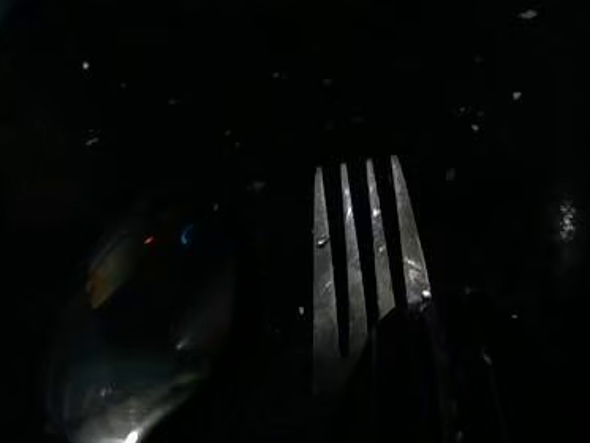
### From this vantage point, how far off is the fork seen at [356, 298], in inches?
It's 4.4 inches away.

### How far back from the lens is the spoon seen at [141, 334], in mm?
140 millimeters, roughly.

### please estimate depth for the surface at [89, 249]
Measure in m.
Around 0.166 meters.

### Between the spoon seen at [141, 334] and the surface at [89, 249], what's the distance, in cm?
Approximately 3.6 centimeters.

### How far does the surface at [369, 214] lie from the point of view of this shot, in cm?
About 12.1 centimeters from the camera.

